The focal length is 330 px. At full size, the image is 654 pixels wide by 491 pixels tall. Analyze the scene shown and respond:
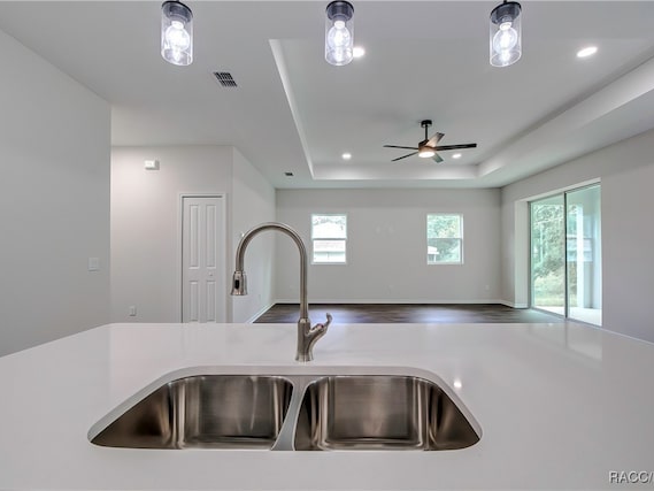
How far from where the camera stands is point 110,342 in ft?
3.89

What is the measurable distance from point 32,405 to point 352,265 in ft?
23.0

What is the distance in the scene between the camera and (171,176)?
4.61 metres

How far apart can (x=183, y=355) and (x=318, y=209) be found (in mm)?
6722

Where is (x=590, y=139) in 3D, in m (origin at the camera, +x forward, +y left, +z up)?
(4.28, -3.42, 1.38)

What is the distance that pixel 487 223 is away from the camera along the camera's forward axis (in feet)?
24.8

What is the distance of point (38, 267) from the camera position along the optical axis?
250 cm

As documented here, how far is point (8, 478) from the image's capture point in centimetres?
46

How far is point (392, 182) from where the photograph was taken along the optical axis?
6974mm

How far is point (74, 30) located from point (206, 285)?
10.2 ft

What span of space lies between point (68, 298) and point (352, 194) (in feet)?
19.1

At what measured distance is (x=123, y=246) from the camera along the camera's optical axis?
14.9 feet

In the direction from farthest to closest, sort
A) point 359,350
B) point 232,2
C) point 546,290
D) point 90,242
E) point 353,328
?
point 546,290 > point 90,242 > point 232,2 > point 353,328 > point 359,350

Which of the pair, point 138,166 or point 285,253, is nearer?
point 138,166

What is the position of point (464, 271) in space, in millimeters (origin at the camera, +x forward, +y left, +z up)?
(7537, -3155, -600)

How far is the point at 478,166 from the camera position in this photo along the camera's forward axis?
6672 millimetres

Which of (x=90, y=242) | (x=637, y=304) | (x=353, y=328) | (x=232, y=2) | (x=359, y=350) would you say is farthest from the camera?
(x=637, y=304)

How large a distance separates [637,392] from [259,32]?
252 cm

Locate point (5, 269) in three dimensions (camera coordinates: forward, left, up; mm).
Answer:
(2237, 2189, -163)

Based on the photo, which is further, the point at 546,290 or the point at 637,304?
the point at 546,290

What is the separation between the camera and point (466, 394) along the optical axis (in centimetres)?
74

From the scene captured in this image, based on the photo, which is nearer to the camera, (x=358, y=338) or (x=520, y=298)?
(x=358, y=338)

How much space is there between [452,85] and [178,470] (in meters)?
3.96
